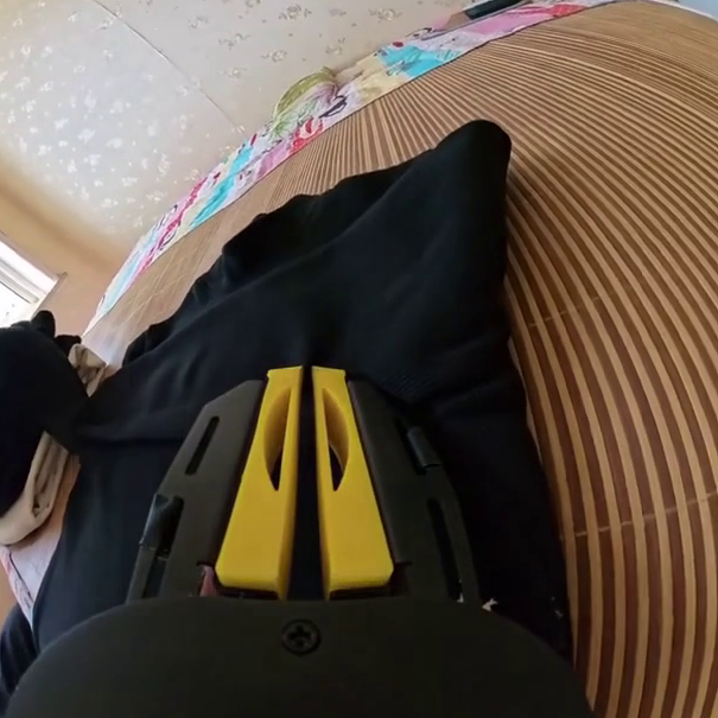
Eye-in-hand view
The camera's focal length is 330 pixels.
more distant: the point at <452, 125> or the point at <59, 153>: the point at <59, 153>
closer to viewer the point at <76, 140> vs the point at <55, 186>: the point at <76, 140>
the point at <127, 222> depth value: 1471 mm
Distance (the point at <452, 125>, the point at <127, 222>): 1888 mm
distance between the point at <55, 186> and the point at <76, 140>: 363 mm
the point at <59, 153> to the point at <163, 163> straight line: 636 mm
